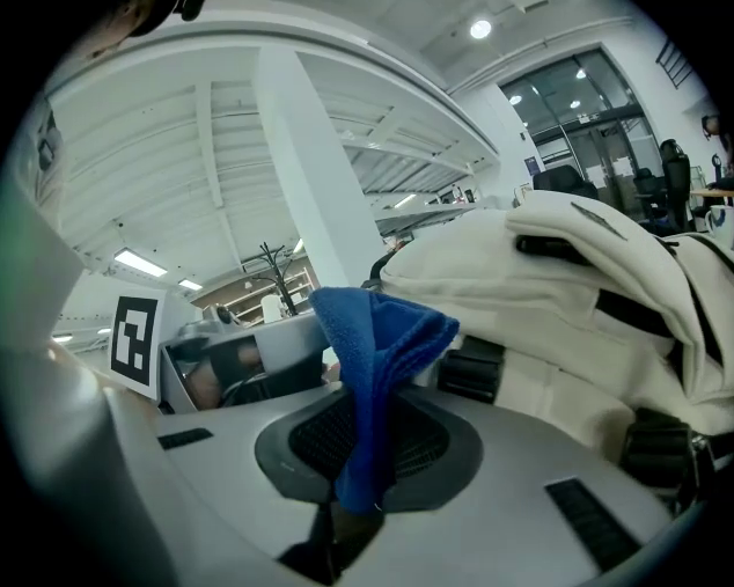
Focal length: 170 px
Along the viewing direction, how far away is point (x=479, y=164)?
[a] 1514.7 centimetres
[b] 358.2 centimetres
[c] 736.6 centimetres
[b]
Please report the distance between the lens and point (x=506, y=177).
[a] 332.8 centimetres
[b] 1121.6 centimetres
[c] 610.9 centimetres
[a]
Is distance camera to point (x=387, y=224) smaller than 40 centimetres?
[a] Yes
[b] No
[b]
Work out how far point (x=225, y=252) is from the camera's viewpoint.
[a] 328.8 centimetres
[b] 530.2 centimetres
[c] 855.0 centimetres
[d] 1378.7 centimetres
[a]
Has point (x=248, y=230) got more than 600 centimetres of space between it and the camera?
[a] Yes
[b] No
[b]
